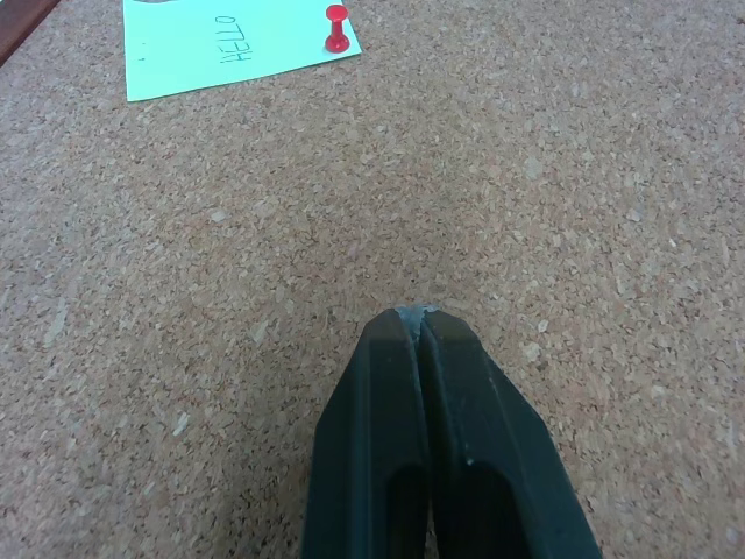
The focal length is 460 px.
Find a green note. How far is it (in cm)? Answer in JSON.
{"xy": [222, 52], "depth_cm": 15.4}
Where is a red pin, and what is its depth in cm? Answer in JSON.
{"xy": [339, 27], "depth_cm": 14.4}
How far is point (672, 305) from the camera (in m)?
0.108
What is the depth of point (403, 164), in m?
0.129
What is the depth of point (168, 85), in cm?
14.7
